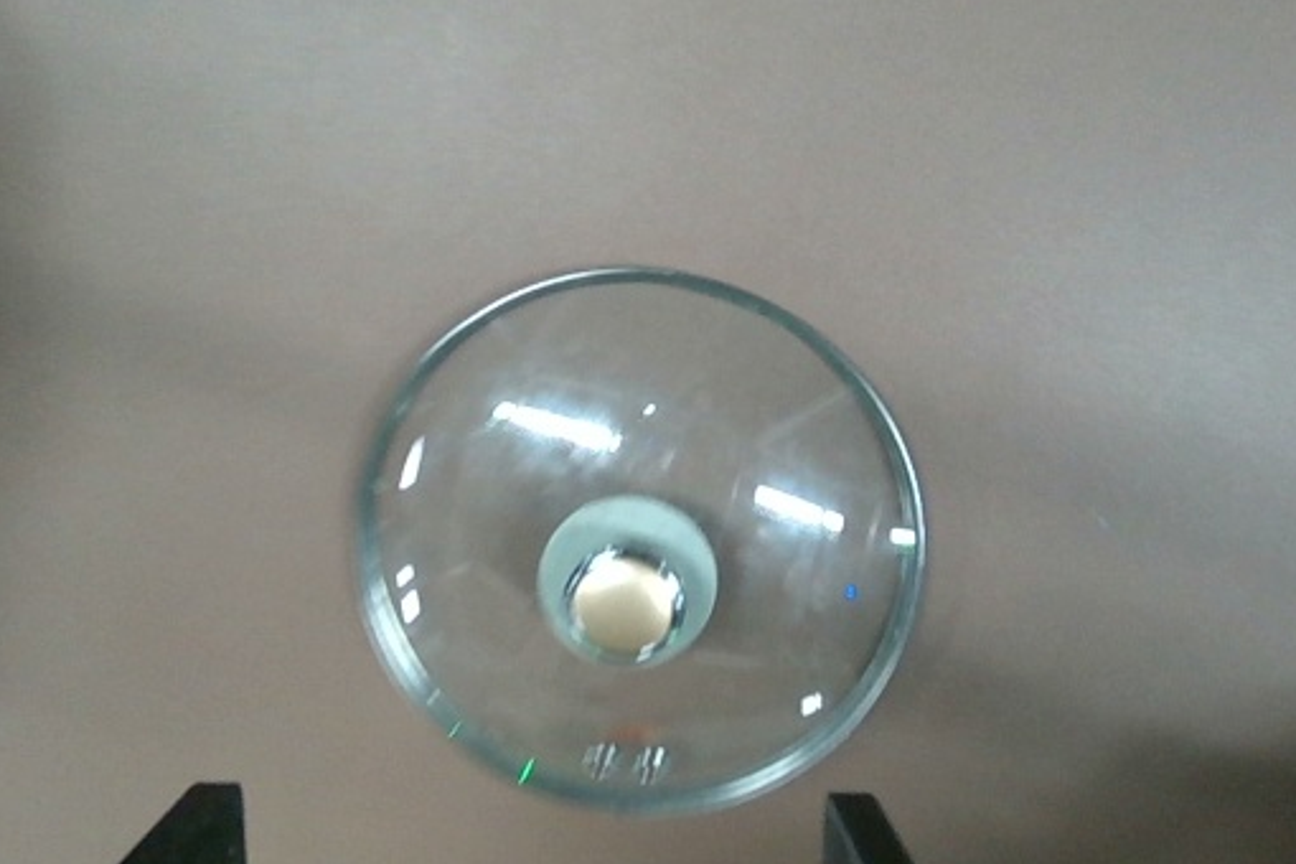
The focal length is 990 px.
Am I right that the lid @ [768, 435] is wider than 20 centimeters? yes
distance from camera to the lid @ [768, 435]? 40.6 centimeters
